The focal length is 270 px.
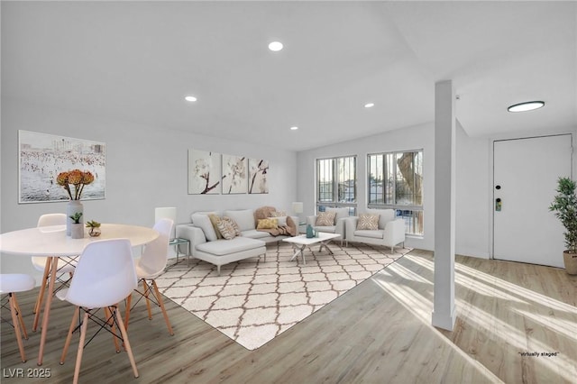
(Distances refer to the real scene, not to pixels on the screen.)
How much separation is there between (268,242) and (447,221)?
13.1 ft

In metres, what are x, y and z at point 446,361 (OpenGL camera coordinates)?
(1.17, -1.25, -2.03)

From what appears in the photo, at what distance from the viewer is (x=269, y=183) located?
22.8 ft

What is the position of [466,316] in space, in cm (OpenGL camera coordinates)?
(176, -124, -272)

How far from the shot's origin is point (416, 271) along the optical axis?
416cm

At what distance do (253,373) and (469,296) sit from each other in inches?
108

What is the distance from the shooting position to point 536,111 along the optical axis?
353 centimetres

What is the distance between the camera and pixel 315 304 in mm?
3010

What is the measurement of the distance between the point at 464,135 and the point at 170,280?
18.3 feet

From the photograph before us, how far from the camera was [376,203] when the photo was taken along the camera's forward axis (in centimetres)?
649

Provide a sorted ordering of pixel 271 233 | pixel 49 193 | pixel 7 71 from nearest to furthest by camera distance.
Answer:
pixel 7 71, pixel 49 193, pixel 271 233

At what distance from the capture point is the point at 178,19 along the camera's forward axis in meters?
2.13

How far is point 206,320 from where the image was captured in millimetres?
2646

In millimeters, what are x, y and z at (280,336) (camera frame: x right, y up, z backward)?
(-66, -1240, -2354)

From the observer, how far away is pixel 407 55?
2.87 m

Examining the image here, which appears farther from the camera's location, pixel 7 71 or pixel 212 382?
pixel 7 71

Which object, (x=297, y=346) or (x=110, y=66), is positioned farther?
(x=110, y=66)

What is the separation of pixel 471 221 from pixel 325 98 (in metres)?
3.60

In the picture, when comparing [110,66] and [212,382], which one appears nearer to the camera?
[212,382]

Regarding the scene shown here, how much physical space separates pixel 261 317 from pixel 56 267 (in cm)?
175

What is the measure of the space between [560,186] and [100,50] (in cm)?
600

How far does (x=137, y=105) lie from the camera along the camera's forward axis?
379 centimetres

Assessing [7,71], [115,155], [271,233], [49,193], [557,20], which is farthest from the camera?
[271,233]
